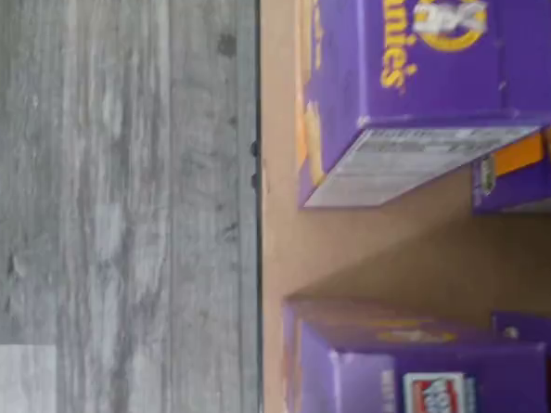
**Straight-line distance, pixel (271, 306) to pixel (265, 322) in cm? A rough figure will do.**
1 cm

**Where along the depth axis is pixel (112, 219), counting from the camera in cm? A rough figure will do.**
39 cm

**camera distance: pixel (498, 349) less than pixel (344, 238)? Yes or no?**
Yes

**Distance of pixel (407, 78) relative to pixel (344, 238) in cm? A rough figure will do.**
20 cm

